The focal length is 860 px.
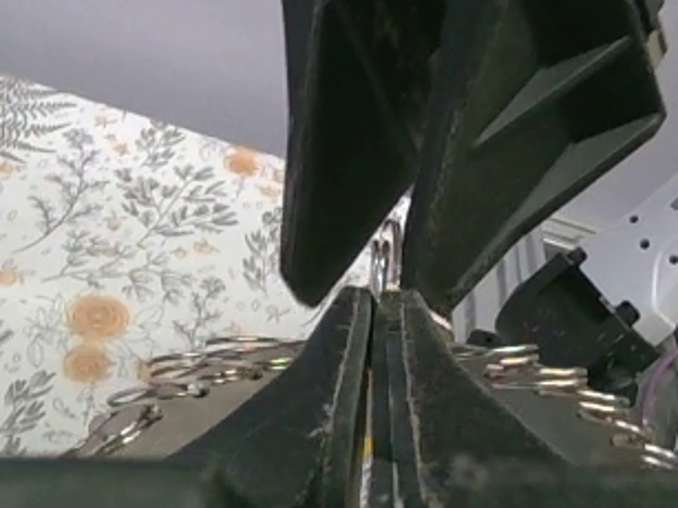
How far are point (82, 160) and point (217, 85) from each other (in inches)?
6.04

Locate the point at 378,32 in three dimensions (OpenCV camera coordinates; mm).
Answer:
(10, -55, 209)

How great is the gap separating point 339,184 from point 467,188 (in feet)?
0.129

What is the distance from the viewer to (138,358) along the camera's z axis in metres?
0.558

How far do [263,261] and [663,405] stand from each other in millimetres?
341

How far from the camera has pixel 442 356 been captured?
0.110 meters

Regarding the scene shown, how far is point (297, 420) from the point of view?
8.9 cm

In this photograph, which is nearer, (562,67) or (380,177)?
(562,67)

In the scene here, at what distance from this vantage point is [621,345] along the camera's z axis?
47.6 cm

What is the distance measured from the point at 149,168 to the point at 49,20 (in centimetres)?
18.0

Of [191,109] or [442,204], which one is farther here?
[191,109]

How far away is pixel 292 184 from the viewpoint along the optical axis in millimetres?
198

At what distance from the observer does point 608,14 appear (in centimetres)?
18.3

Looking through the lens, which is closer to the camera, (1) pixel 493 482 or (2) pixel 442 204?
(1) pixel 493 482

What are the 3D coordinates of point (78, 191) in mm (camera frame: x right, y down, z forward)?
(-197, -49, 664)

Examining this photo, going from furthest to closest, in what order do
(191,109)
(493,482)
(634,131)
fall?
(191,109) → (634,131) → (493,482)

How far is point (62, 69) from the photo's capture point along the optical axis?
2.594ft

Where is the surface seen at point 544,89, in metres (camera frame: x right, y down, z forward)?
(0.045, -0.036, 0.184)

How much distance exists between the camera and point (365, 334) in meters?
0.120

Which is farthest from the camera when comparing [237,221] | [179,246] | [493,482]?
[237,221]

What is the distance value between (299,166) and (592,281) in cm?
33.5

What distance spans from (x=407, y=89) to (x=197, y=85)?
0.599 m

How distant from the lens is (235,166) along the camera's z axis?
746 mm
